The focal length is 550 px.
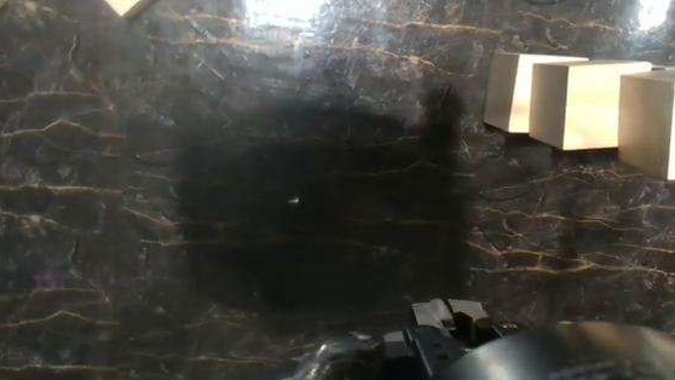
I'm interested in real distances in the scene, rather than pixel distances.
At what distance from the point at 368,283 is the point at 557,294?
0.528ft

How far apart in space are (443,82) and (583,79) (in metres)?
0.11

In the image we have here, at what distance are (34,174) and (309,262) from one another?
206 mm

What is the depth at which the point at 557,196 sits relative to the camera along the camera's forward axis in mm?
431

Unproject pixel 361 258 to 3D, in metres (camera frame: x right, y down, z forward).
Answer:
(0.019, 0.054, 0.433)

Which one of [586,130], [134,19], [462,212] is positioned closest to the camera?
[586,130]

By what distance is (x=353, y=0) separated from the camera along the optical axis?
0.38 m

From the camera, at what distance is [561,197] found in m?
0.43

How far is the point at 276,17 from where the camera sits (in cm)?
37.8

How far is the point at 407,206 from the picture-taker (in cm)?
42.3

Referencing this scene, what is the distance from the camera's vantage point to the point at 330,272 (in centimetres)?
43.4

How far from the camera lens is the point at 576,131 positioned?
31.6cm

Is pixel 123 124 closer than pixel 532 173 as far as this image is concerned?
Yes

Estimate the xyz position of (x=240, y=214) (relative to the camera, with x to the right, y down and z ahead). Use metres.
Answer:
(-0.073, 0.019, 0.415)

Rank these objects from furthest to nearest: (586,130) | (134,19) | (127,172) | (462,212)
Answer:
(462,212) > (127,172) > (134,19) > (586,130)

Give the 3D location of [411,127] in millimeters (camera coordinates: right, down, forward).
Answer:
(55, -46, 406)

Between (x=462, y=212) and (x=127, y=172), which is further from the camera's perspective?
(x=462, y=212)

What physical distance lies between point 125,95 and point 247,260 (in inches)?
5.85

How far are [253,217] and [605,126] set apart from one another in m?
0.25

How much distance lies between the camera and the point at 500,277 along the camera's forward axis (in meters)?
0.45

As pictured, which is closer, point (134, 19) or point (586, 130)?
point (586, 130)

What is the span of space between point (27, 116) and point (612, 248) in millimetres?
455

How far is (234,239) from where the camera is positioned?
0.42 meters
